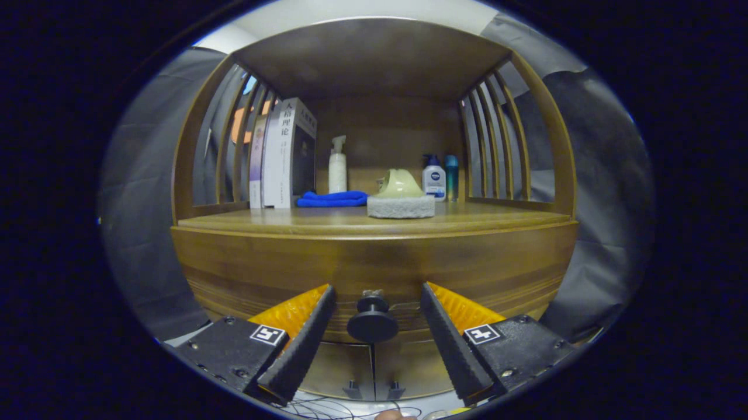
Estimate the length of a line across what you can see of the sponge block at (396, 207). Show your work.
Actual size ≈ 6.5 cm
Edge pixels: (367, 208), (434, 206)
Size in the image = √((434 - 367)² + (208 - 206)²) = 67 px
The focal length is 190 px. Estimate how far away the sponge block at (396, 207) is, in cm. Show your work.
Depth = focal length × actual size / size in the image = 190 × 6.5 / 67 = 18.4 cm
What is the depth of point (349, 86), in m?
0.380
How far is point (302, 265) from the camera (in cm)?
13.7
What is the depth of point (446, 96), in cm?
41.3
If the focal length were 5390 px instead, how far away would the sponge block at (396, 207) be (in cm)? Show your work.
Depth = focal length × actual size / size in the image = 5390 × 6.5 / 67 = 522.9 cm
